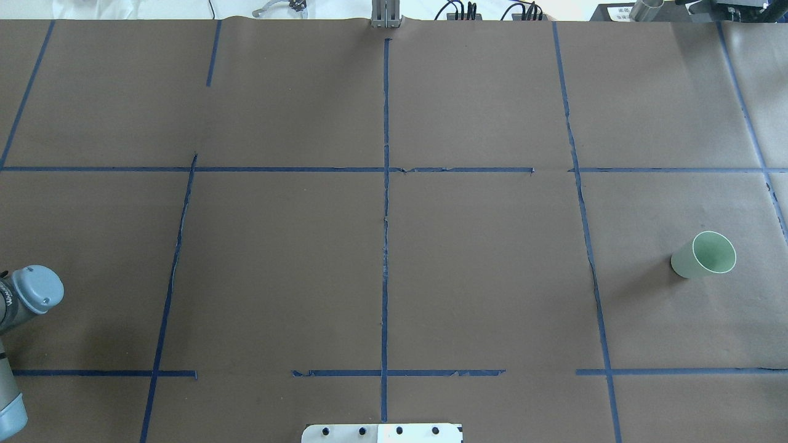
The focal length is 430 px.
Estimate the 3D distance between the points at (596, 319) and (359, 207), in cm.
49.5
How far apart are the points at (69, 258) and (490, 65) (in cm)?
95.9
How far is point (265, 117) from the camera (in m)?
0.939
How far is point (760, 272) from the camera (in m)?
0.826
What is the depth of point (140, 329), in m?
0.781
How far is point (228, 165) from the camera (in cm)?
89.8
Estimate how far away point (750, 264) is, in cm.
83.1
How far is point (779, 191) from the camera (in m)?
0.892
